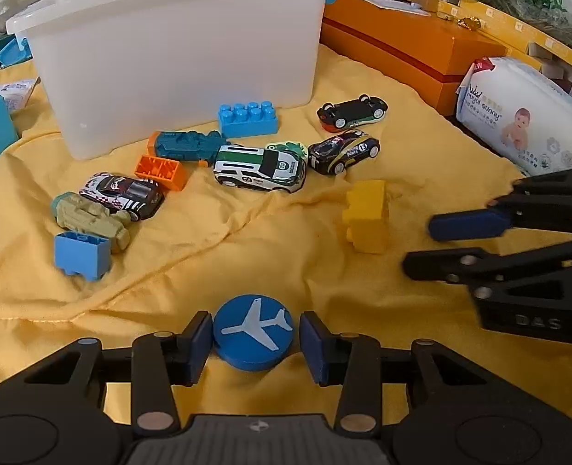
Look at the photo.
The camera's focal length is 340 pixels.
the wipes pack at 528,117 depth estimate:
26.1 centimetres.
the white bin at 173,52 ↔ the orange box at 408,48 distance:
26.5 centimetres.
depth of the orange brick at 159,172:
21.6 centimetres.
pixel 161,173 vs the yellow cloth at 3,293 farther:
Pixel 161,173.
pixel 243,209 distance to camera:
20.8 centimetres.
